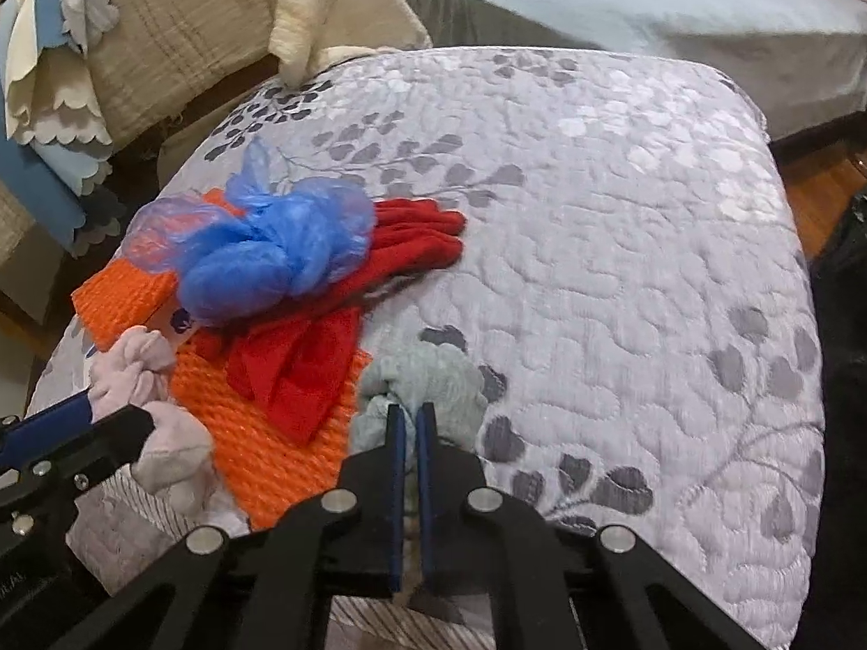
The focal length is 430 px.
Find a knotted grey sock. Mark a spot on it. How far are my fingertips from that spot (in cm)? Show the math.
Where the fingertips would meet: pixel (414, 432), depth ≈ 12.9 cm
Knotted grey sock: pixel (427, 379), depth ≈ 13.1 cm
Forward = object depth - fingertip depth = 13.1 - 12.9 = 0.2 cm
Right of the fingertips ≈ 0.4 cm
Down from the fingertips ≈ -1.6 cm
Distance = √(forward² + right² + down²) = √(0.2² + 0.4² + (-1.6)²) = 1.7 cm
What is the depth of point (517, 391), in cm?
19.2
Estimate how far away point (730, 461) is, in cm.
14.1
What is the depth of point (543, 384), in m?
0.19
